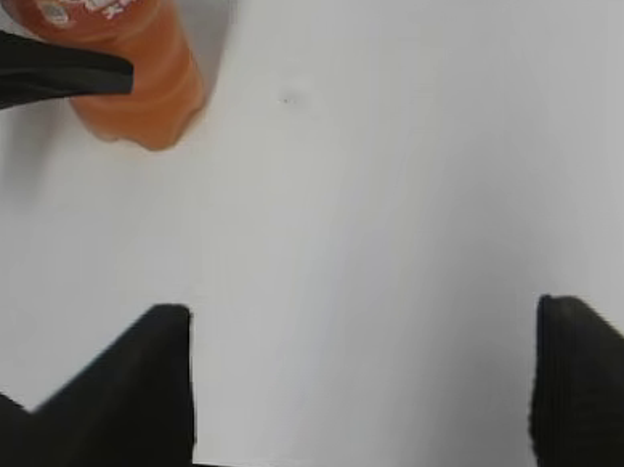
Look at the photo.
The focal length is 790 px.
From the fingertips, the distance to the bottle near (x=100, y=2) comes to 22.9 centimetres.
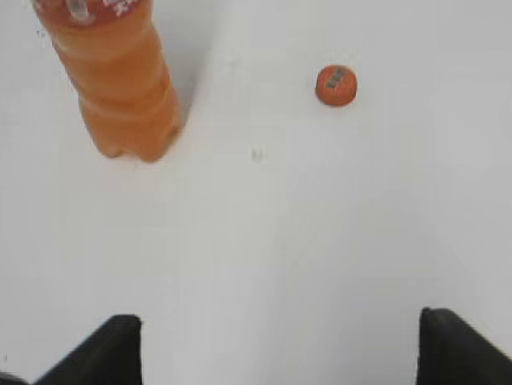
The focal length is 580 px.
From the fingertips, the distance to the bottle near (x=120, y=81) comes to 24.0 centimetres.
